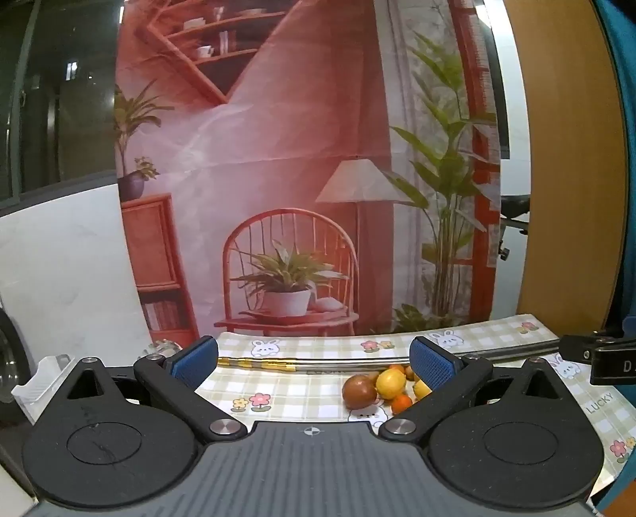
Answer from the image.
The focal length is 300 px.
Which one is deeper in the image, pixel x=307, y=199 or pixel x=298, y=377?
=> pixel x=307, y=199
Estimate how far pixel x=329, y=94 lies from pixel x=320, y=302 in the physical scene. Roughly is fine.
=> approximately 63 centimeters
Which lies at the greater depth: pixel x=320, y=302 or pixel x=239, y=100?
=> pixel x=320, y=302
Can you tell me whether pixel x=477, y=255 or pixel x=329, y=94 is closer to the camera?
=> pixel x=329, y=94
How far do you reckon pixel x=307, y=199 is from pixel x=98, y=270? Roughly is fine.
=> approximately 102 centimeters
